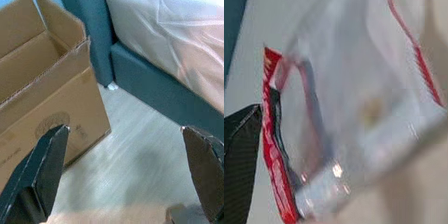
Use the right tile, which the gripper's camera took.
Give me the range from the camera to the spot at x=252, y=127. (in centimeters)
10.2 cm

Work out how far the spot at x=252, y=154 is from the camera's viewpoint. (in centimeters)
10.0 cm

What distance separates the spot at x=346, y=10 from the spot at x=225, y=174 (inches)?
3.9 in

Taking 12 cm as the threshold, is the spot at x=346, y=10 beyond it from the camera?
yes

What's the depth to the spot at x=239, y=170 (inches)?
3.4 in

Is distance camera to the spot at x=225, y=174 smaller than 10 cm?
yes

